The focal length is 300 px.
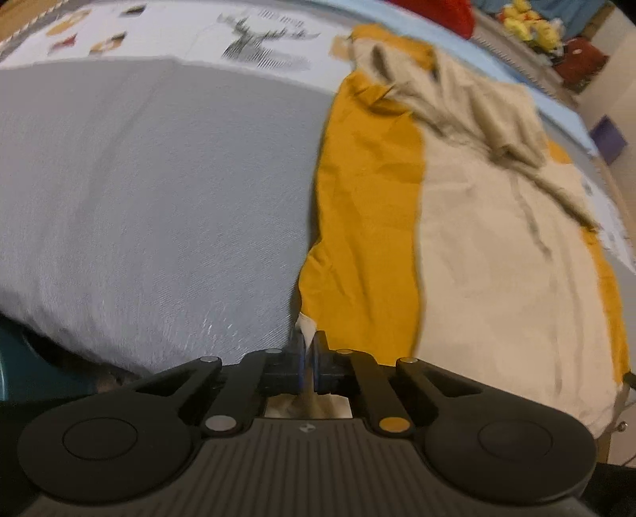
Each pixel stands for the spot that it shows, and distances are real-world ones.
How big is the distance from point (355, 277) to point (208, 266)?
107mm

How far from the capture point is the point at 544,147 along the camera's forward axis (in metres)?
0.369

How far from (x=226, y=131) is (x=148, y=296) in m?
0.176

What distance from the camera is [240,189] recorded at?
23.8 cm

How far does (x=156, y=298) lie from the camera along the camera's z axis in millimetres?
182

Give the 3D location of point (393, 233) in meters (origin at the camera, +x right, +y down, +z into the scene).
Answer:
(0.071, -0.029, 0.246)

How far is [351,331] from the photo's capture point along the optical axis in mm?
196

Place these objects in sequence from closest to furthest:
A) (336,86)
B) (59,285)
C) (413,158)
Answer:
(59,285), (413,158), (336,86)

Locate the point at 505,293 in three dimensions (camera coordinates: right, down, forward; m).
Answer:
(0.201, 0.027, 0.257)

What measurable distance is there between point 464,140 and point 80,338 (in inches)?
18.97

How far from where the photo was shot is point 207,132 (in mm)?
256

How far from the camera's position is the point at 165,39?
1.041 feet

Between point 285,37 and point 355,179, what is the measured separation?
0.340 m

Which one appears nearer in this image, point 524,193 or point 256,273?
point 256,273

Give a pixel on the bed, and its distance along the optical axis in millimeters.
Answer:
(139, 218), 203 millimeters

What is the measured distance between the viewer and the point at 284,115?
291 millimetres

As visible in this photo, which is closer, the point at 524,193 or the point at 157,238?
the point at 157,238

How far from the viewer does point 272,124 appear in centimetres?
28.1

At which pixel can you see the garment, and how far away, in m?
[497,258], 0.273 m
